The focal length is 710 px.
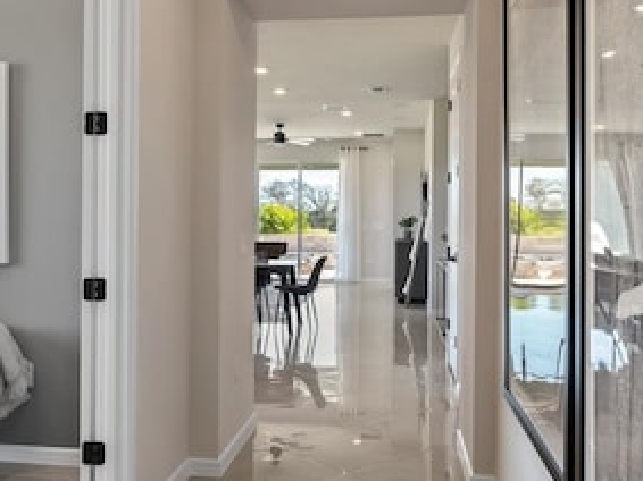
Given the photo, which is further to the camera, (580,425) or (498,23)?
(498,23)

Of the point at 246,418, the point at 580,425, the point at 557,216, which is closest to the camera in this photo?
the point at 580,425

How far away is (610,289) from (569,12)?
2.23 ft

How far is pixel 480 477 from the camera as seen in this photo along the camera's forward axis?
3.36m

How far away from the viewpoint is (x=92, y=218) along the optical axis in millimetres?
2678

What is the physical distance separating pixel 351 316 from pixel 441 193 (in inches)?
76.8

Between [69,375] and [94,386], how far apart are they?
1.09m

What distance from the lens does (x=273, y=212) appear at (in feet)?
49.3

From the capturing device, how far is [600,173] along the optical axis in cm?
145

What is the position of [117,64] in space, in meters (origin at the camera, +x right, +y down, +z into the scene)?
(-0.78, -0.67, 2.64)

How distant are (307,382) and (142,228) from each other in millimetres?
3096

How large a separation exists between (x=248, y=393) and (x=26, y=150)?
1.84 metres

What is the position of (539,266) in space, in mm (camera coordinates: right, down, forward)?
(640, 76, 2133)

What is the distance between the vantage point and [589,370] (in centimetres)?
155

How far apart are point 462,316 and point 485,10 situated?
1539 mm

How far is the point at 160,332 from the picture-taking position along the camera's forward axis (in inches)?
121

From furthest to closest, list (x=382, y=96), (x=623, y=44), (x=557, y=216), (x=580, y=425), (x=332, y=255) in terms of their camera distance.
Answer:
(x=332, y=255), (x=382, y=96), (x=557, y=216), (x=580, y=425), (x=623, y=44)

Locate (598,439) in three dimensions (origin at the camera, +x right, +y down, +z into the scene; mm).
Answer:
(550, 396, 1456)

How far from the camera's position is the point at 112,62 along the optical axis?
8.64ft

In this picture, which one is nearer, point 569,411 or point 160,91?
point 569,411

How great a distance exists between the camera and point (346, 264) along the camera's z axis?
45.6 feet

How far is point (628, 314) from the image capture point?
51.5 inches

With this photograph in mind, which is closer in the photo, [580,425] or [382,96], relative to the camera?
[580,425]
